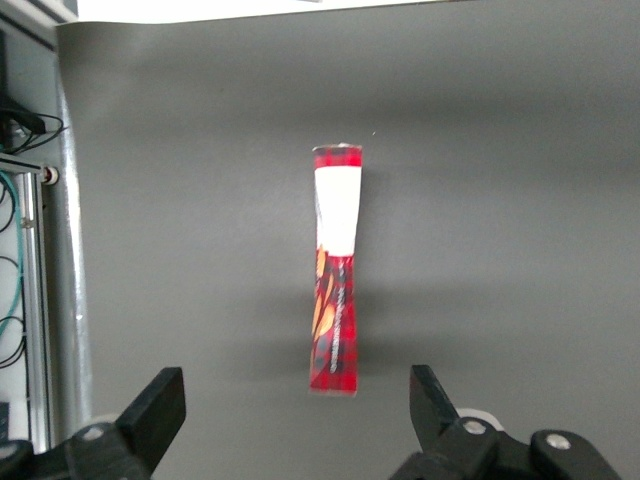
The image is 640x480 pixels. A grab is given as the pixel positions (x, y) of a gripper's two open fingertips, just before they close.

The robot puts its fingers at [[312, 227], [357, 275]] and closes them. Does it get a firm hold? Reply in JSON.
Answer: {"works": false, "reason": "slips"}

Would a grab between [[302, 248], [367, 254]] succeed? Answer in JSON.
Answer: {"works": true}

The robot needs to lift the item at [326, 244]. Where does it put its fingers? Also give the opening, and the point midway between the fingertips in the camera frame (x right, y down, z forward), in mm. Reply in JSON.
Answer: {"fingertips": [[305, 268], [363, 269]], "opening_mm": 54, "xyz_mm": [10, 22, 356]}

